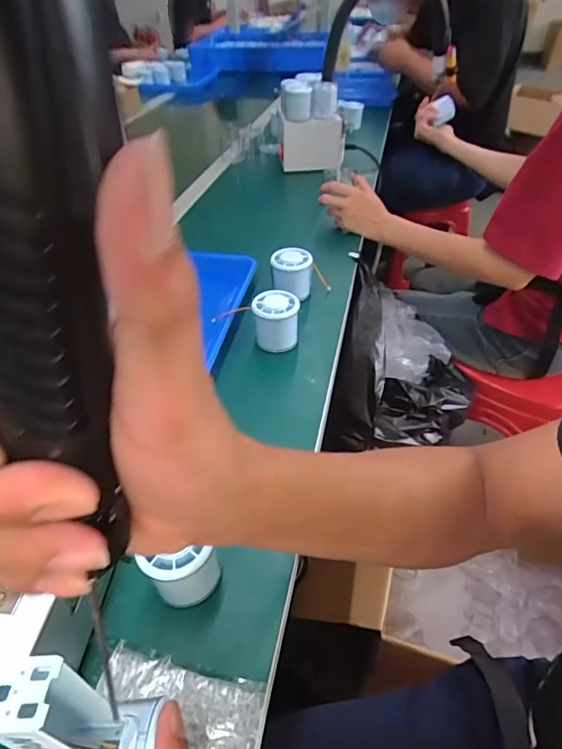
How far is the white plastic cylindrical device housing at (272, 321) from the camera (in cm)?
55.8
